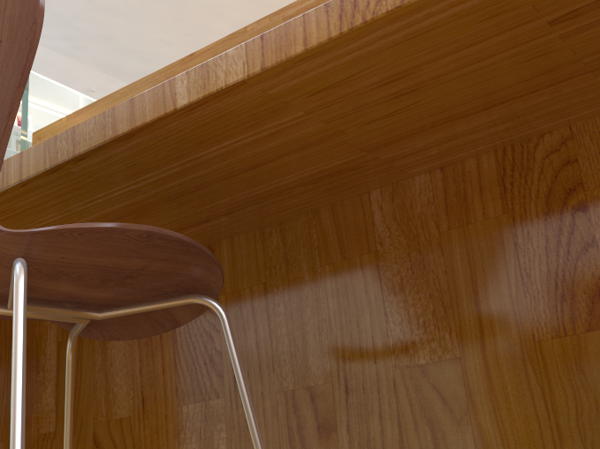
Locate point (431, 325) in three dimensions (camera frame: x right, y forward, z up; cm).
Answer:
(20, 121, -16)

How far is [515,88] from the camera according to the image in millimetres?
999

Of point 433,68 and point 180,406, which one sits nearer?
point 433,68

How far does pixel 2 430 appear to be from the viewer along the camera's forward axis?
1684 mm

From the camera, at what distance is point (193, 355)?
1495 millimetres

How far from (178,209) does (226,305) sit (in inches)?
9.5

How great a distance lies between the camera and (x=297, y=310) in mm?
1369

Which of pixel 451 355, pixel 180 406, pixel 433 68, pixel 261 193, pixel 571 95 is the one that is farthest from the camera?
pixel 180 406

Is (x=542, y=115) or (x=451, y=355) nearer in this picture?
(x=542, y=115)

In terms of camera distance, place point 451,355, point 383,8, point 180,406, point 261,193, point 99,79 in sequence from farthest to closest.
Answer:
point 99,79 > point 180,406 > point 261,193 > point 451,355 > point 383,8

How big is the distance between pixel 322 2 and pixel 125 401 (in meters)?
0.88

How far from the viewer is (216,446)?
142cm

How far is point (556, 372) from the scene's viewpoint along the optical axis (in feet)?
3.53

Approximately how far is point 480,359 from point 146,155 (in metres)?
0.56

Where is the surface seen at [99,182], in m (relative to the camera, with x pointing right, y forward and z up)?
(-0.30, 1.17, 0.06)

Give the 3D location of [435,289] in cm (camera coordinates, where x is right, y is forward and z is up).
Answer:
(21, 121, -10)

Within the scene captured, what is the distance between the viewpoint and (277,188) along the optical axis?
1.27 metres

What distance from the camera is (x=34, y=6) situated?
0.84 metres

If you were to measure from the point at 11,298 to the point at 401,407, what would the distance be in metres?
0.60

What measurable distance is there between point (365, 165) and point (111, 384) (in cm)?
75

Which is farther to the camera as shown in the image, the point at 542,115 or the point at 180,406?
the point at 180,406

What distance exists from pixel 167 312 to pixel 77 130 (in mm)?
278

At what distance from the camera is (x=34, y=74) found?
2.12m
